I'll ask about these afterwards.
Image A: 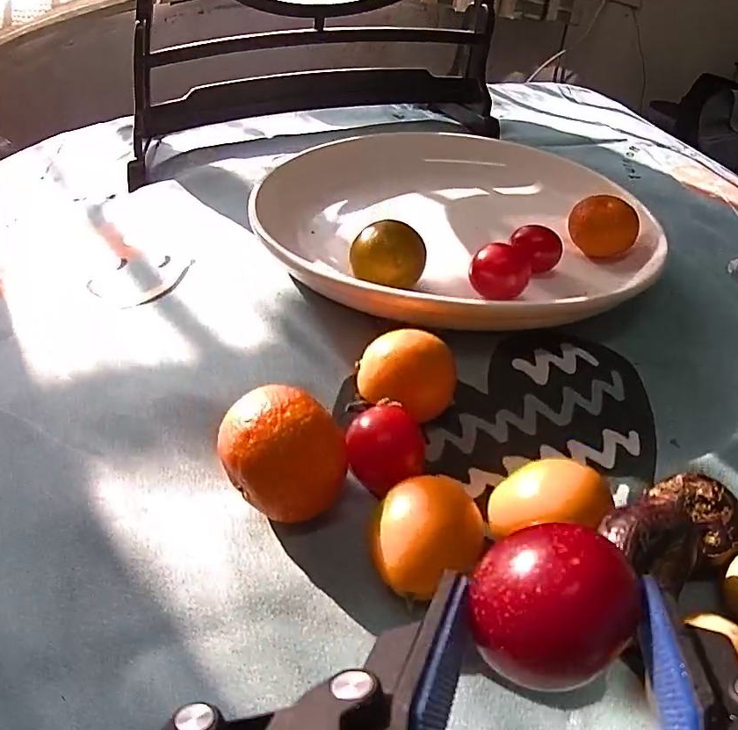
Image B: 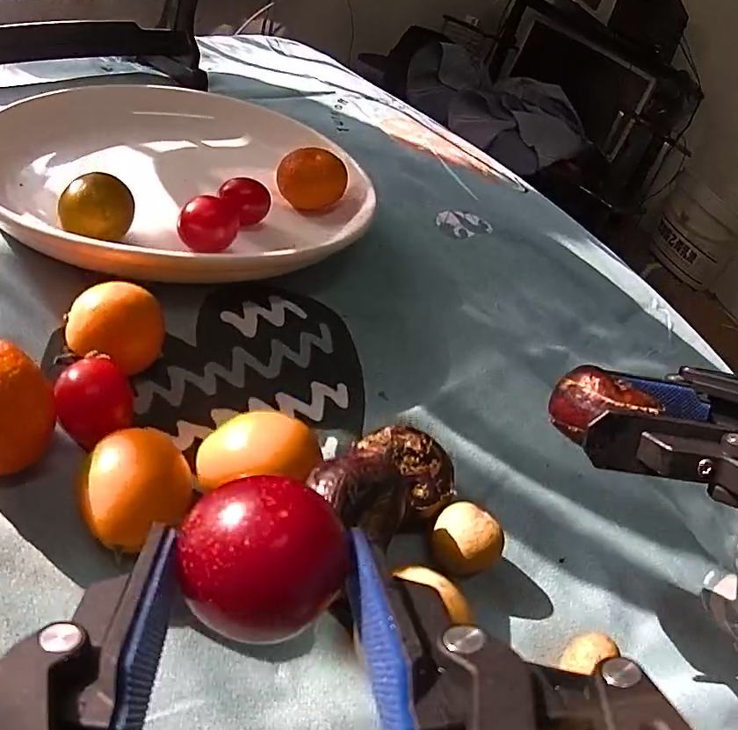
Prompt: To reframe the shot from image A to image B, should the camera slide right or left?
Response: right

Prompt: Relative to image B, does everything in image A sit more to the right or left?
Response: right

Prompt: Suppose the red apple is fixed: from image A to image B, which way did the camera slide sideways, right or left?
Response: right

